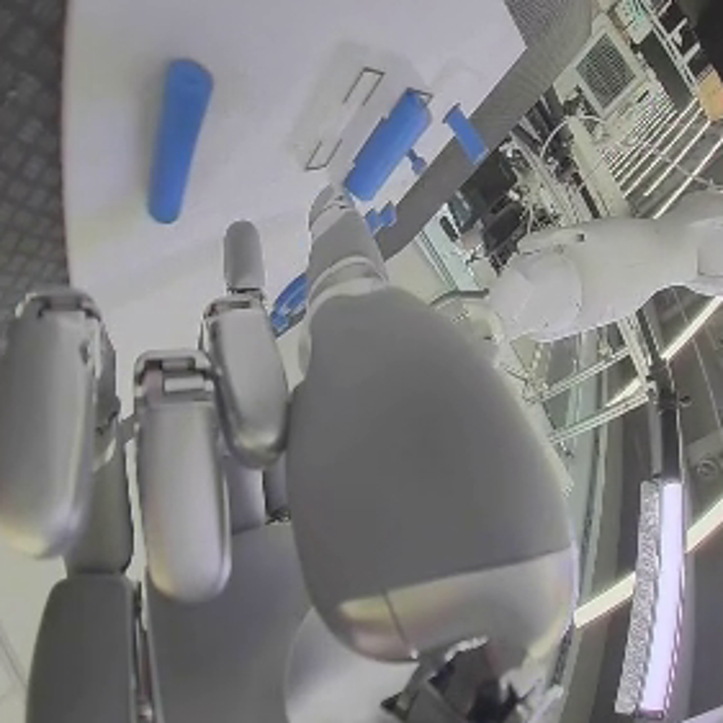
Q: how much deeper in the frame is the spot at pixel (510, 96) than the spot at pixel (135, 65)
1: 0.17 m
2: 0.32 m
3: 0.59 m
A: 2
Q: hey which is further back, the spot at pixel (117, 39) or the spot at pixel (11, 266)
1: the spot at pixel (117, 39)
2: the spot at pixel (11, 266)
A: 2
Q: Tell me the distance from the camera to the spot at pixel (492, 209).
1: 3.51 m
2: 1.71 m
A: 2
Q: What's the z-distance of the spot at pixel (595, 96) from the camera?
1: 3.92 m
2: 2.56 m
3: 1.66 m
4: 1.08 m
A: 3
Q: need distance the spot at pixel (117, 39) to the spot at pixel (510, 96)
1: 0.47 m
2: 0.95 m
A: 1
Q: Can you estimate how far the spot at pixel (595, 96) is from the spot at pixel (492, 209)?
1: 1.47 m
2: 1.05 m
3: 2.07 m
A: 2
